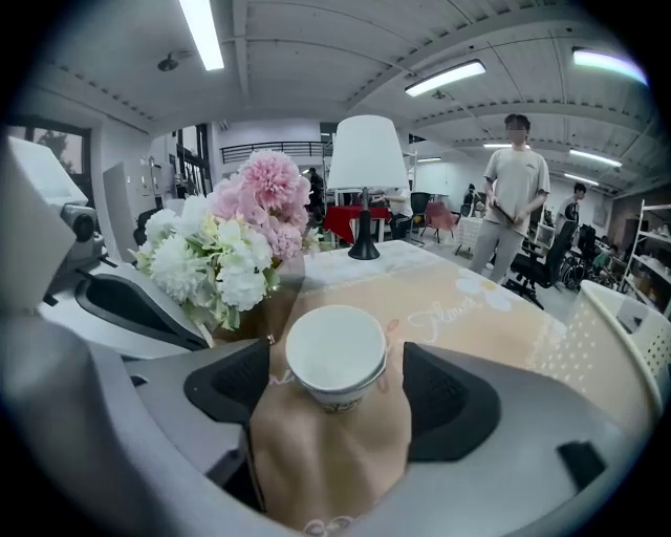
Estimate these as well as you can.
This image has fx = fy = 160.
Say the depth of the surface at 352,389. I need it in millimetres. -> 75
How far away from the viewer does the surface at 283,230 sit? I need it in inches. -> 6.3
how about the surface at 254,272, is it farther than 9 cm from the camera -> yes
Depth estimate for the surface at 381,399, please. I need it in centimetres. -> 13.2
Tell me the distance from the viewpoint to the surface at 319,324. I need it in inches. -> 4.3
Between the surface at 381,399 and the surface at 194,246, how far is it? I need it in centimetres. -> 22.5
